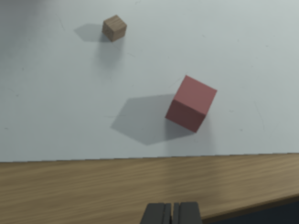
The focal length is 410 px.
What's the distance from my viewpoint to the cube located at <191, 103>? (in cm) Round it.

42 centimeters

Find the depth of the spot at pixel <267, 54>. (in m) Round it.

0.54 meters

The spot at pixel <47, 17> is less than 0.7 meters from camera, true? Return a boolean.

true

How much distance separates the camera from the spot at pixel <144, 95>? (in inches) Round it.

18 inches

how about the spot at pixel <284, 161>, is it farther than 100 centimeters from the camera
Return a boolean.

false

